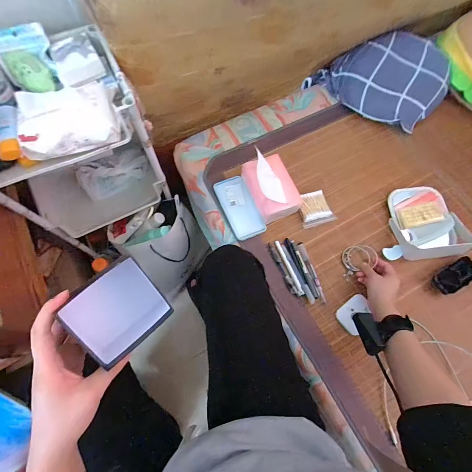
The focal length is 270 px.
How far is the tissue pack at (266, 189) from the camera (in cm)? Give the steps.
Opposite edges: (255, 147), (288, 215)
Physical span across the line of sight ≈ 18.0 cm
Span in pixels = sqrt((288 - 255)^2 + (215 - 147)^2) = 76 px
Distance = focal length * physical span / span in pixels = 270 * 18.0 / 76 = 63.9 cm
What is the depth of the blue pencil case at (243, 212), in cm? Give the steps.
Opposite edges: (225, 179), (253, 237)
Physical span across the line of sight ≈ 15.9 cm
Span in pixels = sqrt((253 - 225)^2 + (237 - 179)^2) = 64 px
Distance = focal length * physical span / span in pixels = 270 * 15.9 / 64 = 67.1 cm
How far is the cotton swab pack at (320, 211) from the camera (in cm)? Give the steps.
Opposite edges: (303, 226), (335, 216)
Physical span across the line of sight ≈ 8.6 cm
Span in pixels = sqrt((335 - 303)^2 + (226 - 216)^2) = 34 px
Distance = focal length * physical span / span in pixels = 270 * 8.6 / 34 = 68.3 cm
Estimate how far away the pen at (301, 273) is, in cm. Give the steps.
Opposite edges: (285, 238), (311, 303)
Physical span across the line of sight ≈ 16.3 cm
Span in pixels = sqrt((311 - 285)^2 + (303 - 238)^2) = 70 px
Distance = focal length * physical span / span in pixels = 270 * 16.3 / 70 = 62.9 cm
